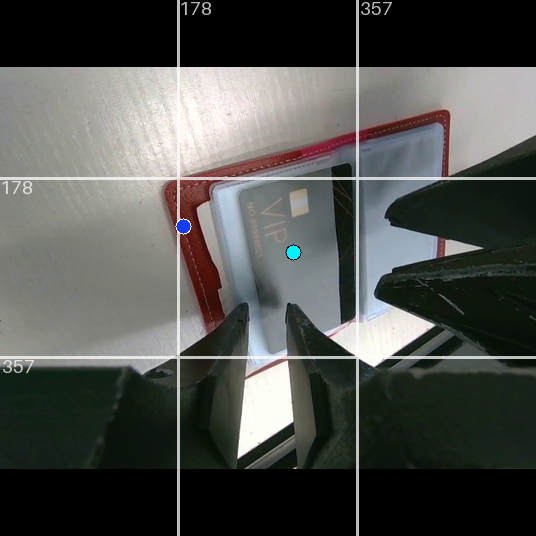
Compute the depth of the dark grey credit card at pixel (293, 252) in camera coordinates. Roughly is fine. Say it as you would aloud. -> Fifteen centimetres
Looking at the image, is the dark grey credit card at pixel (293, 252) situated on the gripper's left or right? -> Right
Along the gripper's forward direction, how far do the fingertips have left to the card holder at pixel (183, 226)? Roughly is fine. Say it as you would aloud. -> One centimetre
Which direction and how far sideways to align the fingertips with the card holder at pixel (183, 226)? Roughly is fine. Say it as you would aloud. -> Left: three centimetres
